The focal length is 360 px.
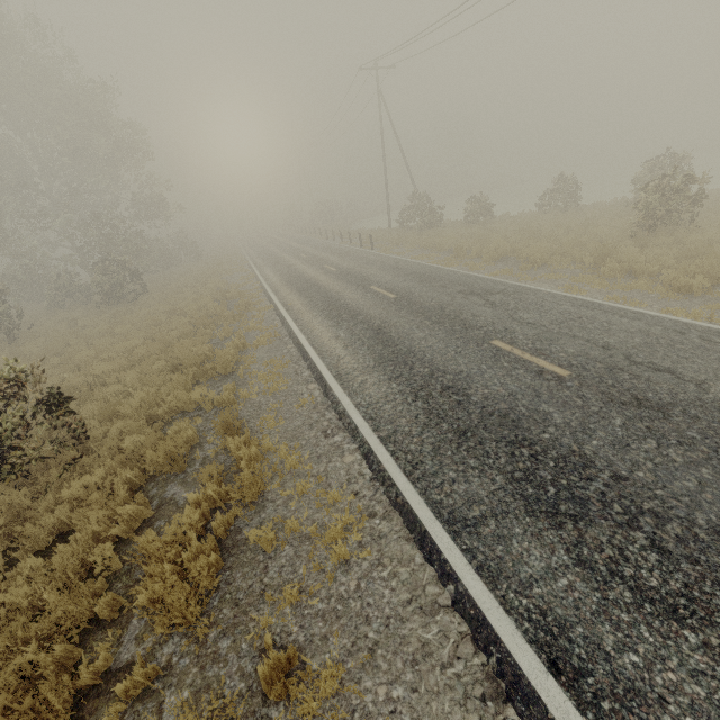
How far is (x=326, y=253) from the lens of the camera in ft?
82.9

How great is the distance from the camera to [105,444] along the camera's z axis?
7.12m

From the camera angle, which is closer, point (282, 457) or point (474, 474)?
point (474, 474)

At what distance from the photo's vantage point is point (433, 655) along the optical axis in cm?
326

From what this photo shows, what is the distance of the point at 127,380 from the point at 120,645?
306 inches

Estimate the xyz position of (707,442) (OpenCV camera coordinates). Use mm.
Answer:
(4323, 1030, 4484)

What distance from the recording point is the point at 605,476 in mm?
4332

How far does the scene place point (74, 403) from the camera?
9.50m

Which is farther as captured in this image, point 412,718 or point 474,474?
point 474,474

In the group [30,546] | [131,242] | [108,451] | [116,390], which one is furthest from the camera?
[131,242]

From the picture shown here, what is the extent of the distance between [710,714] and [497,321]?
24.7ft

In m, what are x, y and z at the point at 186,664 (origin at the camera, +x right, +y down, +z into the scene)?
(-1.72, 3.02, 3.57)

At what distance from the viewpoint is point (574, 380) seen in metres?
6.18

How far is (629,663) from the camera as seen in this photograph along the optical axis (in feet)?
9.23

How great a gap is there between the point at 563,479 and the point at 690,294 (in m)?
8.20

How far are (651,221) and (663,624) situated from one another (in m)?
16.2

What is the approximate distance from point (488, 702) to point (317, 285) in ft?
50.7

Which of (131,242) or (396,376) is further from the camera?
(131,242)

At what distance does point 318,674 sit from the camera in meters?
3.29

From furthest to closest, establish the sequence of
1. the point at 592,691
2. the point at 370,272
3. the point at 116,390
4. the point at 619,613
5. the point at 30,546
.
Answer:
the point at 370,272 → the point at 116,390 → the point at 30,546 → the point at 619,613 → the point at 592,691
